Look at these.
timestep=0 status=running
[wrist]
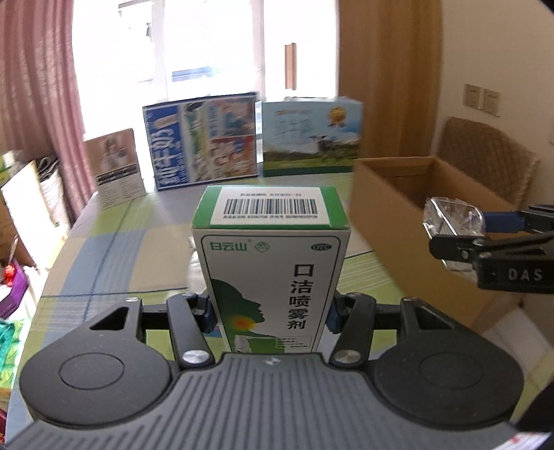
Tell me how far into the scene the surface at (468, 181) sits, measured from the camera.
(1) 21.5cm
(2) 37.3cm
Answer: 2
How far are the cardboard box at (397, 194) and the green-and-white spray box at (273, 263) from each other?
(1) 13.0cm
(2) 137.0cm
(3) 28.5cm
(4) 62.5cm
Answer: 3
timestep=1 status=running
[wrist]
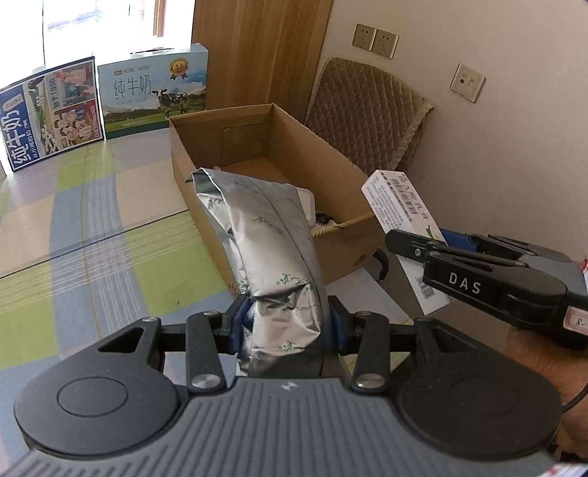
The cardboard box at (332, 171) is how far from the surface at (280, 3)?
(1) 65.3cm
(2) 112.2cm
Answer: 1
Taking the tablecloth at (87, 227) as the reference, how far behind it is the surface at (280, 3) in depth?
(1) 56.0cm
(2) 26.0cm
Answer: 2
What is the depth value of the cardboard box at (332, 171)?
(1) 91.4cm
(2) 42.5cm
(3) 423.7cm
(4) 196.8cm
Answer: 2
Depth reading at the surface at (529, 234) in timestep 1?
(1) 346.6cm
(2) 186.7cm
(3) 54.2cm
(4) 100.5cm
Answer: 3
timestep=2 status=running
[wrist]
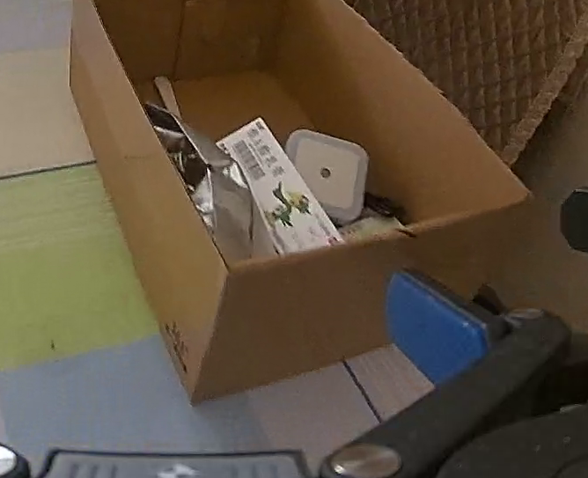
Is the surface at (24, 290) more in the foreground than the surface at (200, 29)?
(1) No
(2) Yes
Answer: 2
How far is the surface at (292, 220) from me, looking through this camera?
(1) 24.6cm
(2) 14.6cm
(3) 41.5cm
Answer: 3
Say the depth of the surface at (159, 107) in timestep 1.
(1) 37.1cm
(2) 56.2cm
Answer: 2
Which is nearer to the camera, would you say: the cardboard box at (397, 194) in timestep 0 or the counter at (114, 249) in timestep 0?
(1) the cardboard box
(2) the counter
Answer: 1
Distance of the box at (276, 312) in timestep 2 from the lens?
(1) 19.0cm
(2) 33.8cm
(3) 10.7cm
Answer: 2
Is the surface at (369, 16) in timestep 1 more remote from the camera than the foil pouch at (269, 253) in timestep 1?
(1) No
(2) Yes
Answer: 2
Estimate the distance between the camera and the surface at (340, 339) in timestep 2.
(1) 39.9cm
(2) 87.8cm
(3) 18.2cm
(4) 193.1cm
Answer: 1
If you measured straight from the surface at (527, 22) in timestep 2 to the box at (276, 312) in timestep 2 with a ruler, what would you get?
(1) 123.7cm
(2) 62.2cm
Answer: 2
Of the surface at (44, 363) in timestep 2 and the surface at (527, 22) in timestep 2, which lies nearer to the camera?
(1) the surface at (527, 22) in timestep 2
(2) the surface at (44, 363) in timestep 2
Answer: 2
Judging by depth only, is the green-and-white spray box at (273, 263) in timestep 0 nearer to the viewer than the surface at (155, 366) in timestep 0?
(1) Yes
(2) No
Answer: 2
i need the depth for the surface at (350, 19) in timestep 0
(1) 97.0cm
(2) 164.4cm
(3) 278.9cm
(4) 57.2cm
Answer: 4
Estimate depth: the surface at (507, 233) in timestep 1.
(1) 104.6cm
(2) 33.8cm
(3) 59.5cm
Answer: 3
